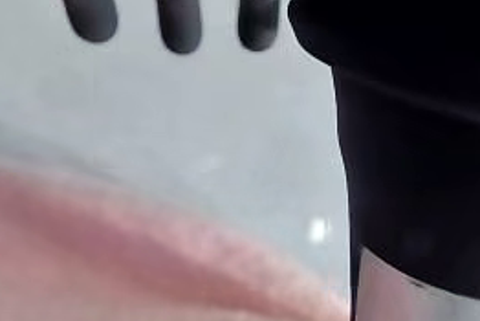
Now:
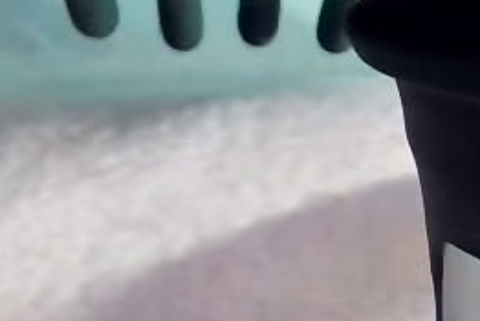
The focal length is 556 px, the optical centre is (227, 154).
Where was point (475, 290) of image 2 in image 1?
on the gripper
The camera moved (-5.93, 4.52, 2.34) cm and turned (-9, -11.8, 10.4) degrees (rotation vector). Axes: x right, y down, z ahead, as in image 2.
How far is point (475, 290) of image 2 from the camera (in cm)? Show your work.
In image 1: it moves with the camera, so can't triangulate
Estimated depth ≈ 7.2 cm
